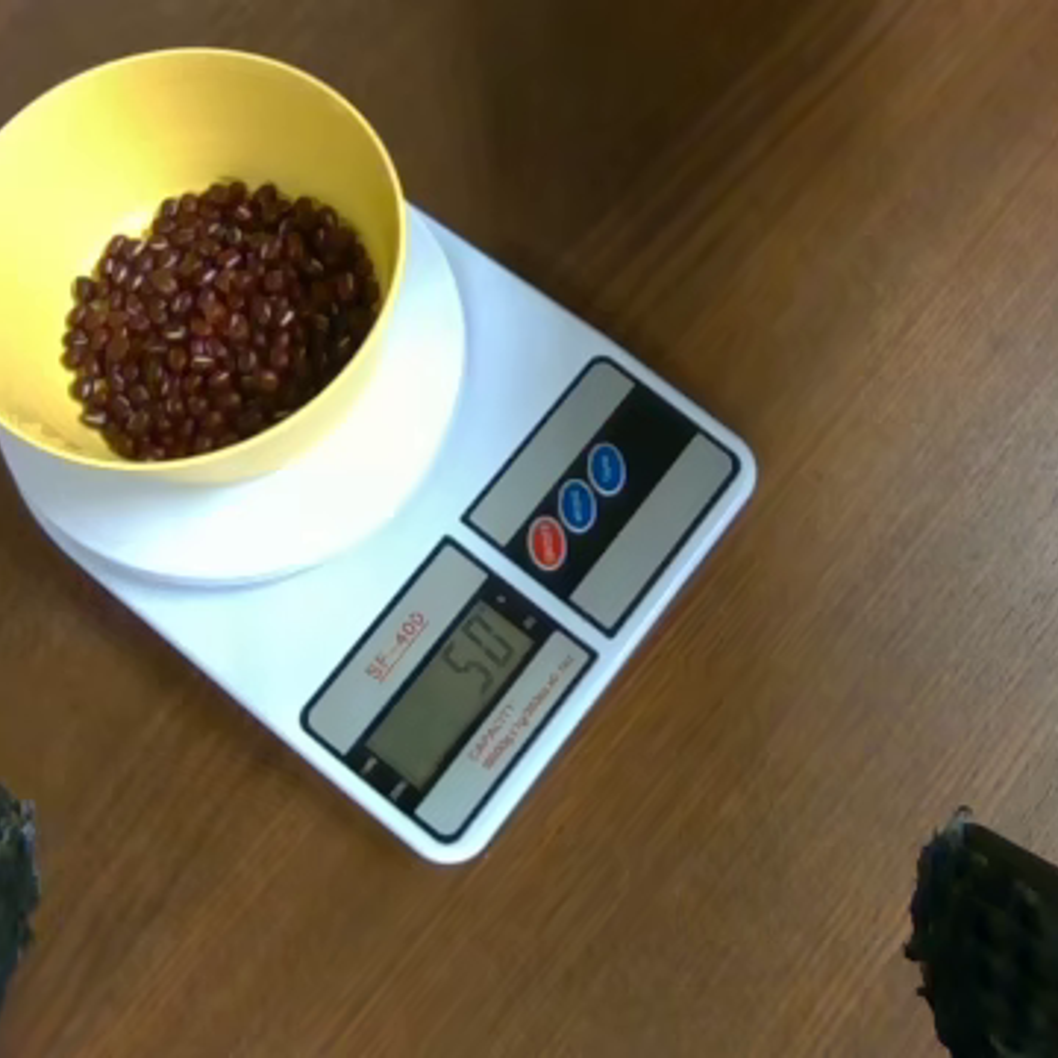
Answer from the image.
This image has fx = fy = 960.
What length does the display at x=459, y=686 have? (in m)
Roughly 0.053 m at its longest.
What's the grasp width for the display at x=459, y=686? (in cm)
Just about 2.1 cm.
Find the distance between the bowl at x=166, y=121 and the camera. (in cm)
Its depth is about 26.6 cm.
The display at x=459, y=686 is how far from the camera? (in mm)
I'd estimate 271 mm.
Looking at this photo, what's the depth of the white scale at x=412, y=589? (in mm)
Somewhere near 274 mm.
